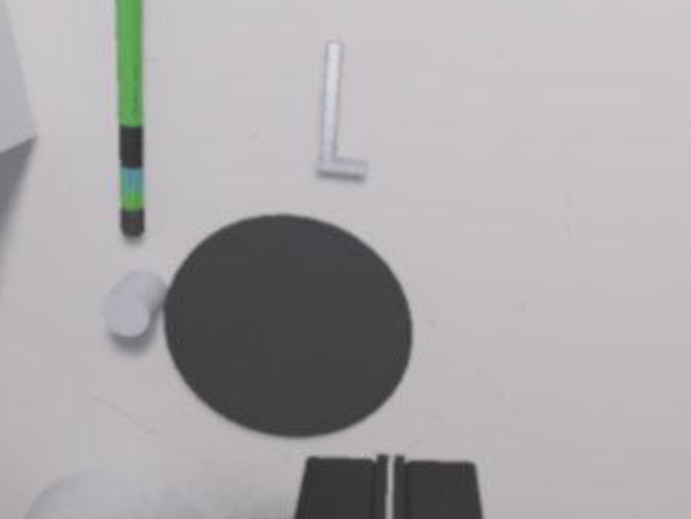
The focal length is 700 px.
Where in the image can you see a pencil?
(129, 72)

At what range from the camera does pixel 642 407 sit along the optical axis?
0.838 feet

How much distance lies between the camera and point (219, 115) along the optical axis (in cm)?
22.9

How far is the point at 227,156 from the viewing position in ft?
0.765

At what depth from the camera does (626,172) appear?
0.733 ft

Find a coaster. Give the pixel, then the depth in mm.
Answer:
(289, 325), 250 mm

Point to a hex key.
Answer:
[332,117]

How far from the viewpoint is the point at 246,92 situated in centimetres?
22.5

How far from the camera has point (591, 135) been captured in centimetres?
22.0

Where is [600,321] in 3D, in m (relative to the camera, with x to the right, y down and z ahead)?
(0.091, 0.022, 0.244)

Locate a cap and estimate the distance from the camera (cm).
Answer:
(133, 301), 23.3 cm

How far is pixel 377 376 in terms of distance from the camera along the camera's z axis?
0.255 m

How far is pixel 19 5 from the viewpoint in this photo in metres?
0.222

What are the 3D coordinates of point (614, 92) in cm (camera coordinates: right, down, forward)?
(8.3, -5.1, 21.5)
